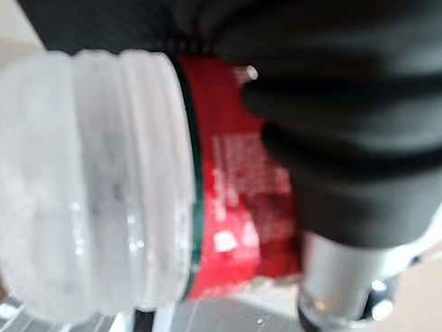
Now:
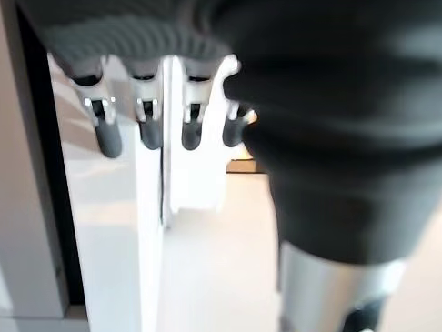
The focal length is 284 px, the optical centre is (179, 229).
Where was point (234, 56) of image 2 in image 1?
moved
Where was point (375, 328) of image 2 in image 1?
moved
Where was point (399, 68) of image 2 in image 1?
on the gripper
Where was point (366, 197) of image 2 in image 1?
on the gripper
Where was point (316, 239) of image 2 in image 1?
on the gripper
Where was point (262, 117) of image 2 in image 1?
on the gripper
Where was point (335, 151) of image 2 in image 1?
on the gripper
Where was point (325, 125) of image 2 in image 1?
on the gripper
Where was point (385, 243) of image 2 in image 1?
on the gripper
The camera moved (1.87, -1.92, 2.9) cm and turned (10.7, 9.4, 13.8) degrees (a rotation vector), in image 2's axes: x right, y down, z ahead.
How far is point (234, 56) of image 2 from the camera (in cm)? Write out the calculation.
Same point in image 1: it moved, so can't triangulate
Depth ~ 6.0 cm
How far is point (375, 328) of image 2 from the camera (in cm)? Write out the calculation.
Same point in image 1: it moved, so can't triangulate
Depth ~ 7.5 cm
